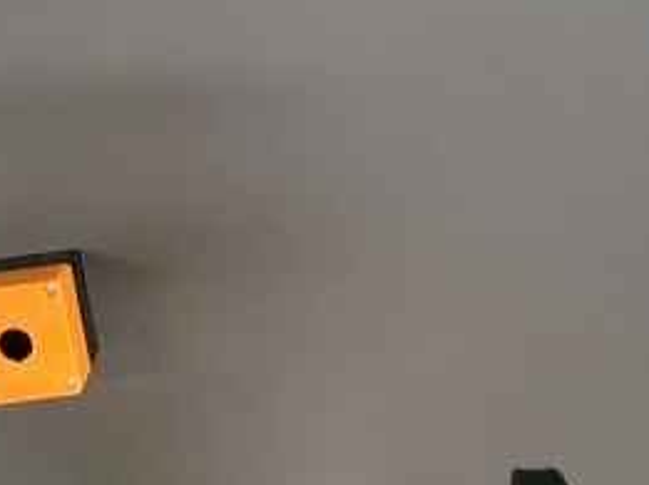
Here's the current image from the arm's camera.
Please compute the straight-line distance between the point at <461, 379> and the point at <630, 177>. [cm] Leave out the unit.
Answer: 18.0
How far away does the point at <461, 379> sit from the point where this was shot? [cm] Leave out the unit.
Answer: 68.8
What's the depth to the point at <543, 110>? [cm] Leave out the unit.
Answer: 63.1
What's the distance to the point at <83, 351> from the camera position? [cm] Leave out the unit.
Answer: 62.2
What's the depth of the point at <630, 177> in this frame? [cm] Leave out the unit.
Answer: 64.7
